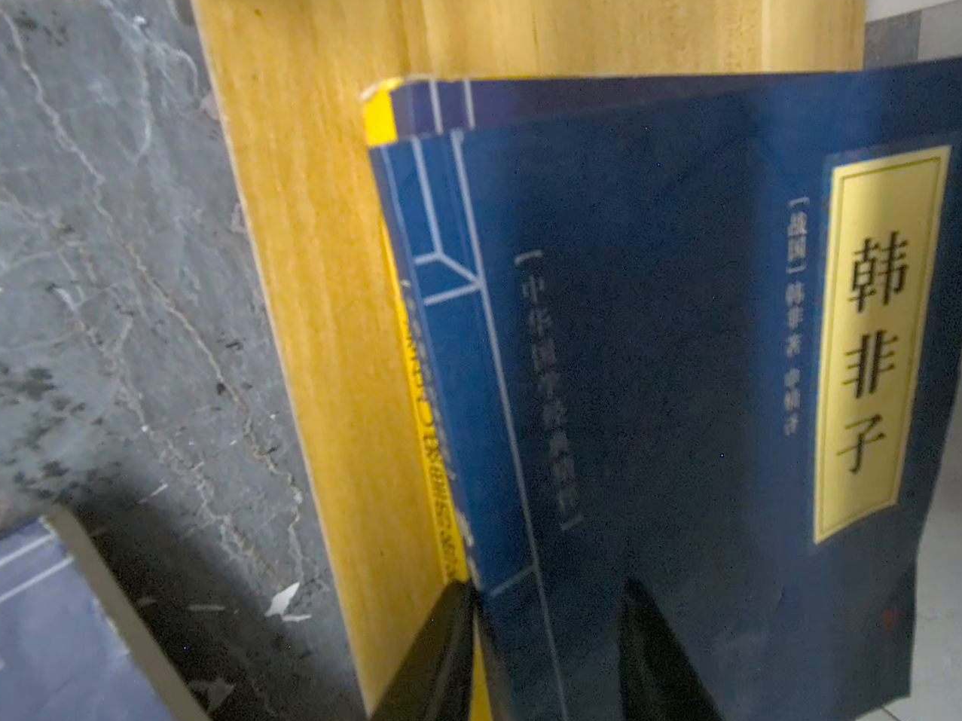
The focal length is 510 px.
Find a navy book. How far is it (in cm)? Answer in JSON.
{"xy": [688, 276], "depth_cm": 9.5}
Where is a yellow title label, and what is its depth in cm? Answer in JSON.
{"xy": [884, 191], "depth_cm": 11.0}
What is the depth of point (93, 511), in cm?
11.1
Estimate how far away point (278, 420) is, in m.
0.128
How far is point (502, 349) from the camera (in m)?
0.079
